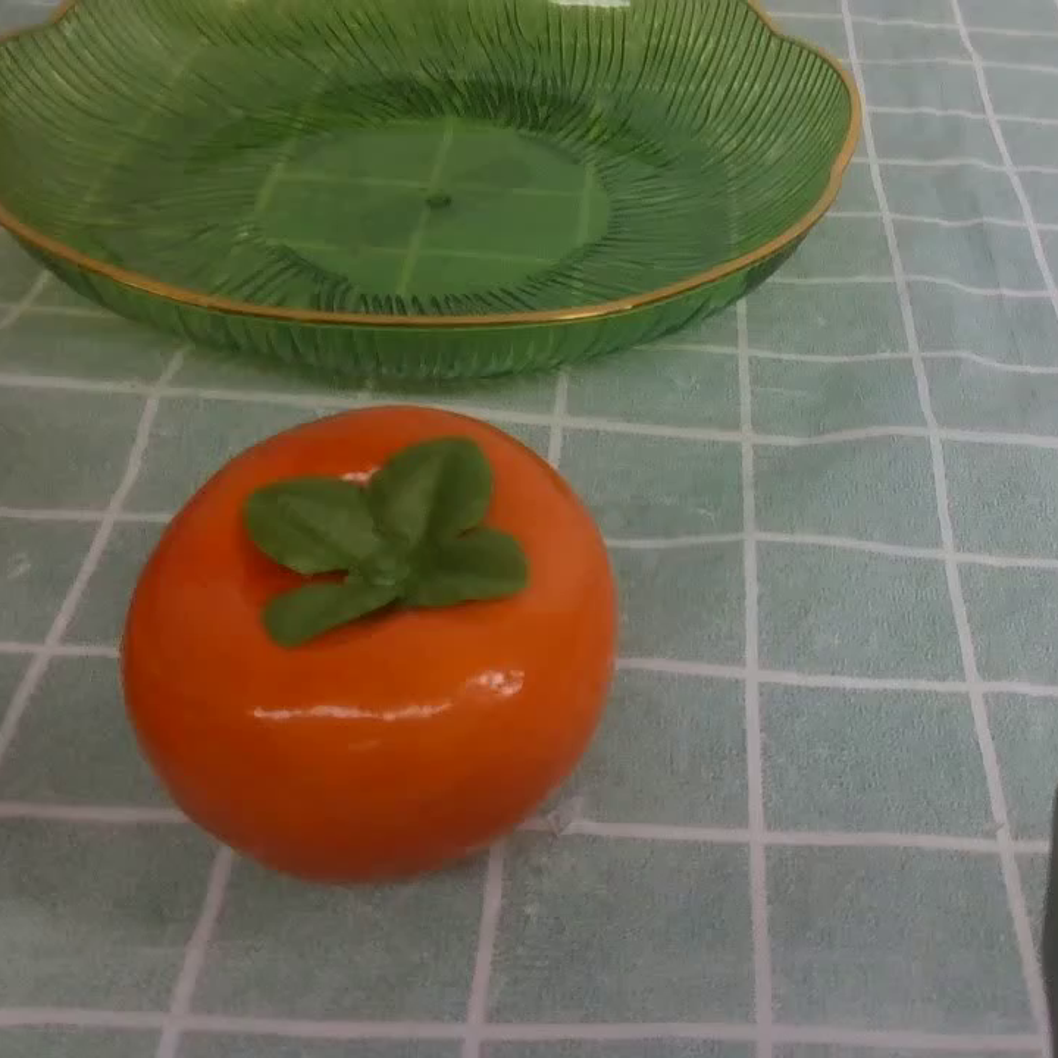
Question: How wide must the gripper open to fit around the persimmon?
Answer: 8.1 cm

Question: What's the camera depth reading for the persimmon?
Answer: 20.4 cm

